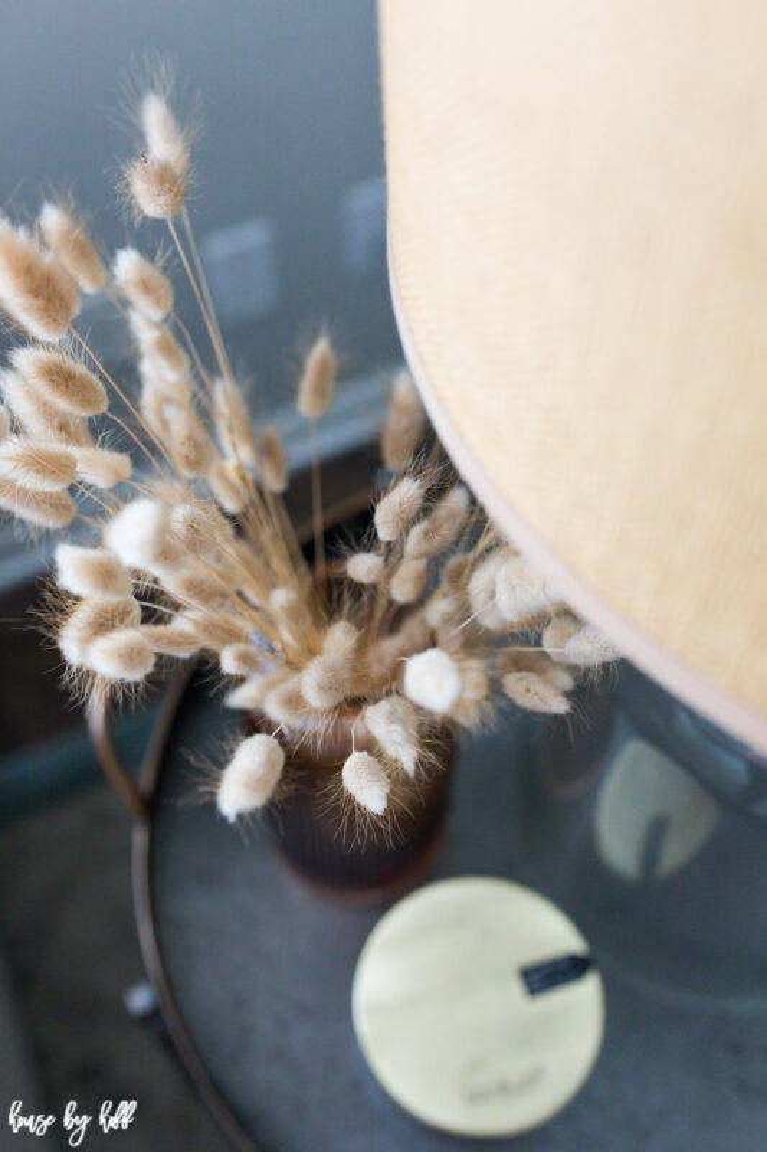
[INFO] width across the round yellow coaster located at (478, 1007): 104 mm.
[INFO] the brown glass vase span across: 77 mm.
